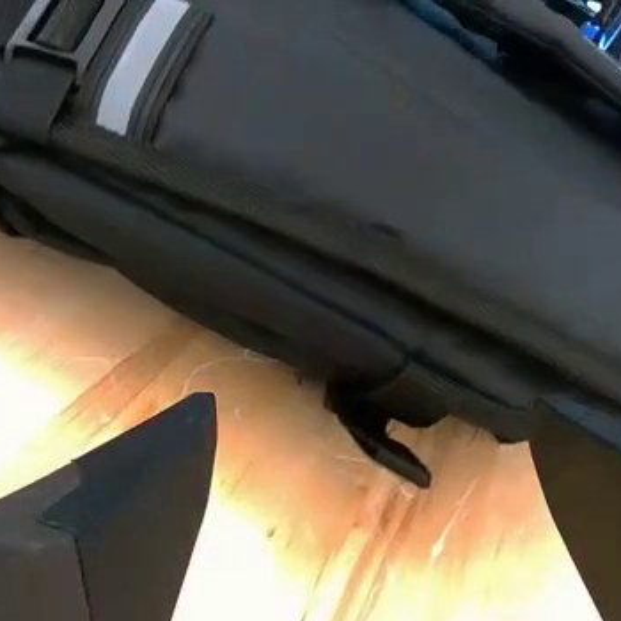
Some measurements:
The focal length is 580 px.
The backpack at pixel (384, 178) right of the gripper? yes
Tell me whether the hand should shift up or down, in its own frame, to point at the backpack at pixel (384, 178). up
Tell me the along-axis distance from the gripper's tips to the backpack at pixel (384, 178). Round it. 9 cm
